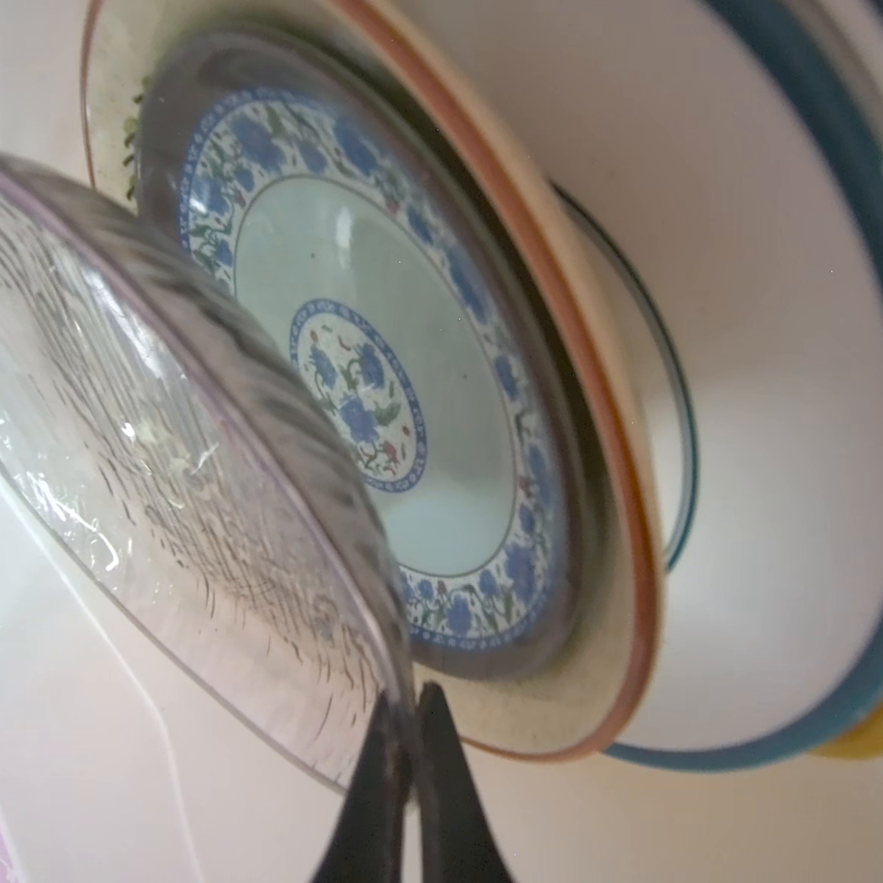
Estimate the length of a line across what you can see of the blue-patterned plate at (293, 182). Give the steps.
Real size ≈ 12.2 cm
Edges: (203, 36), (569, 629)
Size in the image = √((569 - 203)² + (629 - 36)²) = 697 px
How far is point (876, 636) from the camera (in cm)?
6.5
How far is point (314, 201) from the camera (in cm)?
10.4
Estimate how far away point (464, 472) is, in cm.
11.3
